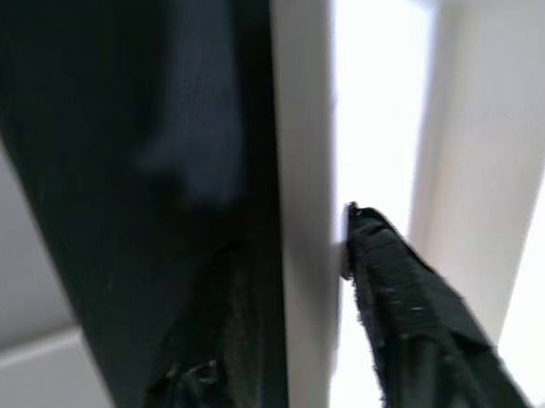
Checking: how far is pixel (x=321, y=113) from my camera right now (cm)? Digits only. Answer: 7.9
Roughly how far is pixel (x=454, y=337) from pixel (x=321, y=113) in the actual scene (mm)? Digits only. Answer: 49
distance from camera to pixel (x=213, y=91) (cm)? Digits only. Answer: 9.5
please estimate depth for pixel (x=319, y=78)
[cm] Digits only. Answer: 7.7
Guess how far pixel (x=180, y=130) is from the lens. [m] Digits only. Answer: 0.100
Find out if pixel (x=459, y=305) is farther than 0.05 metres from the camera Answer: yes
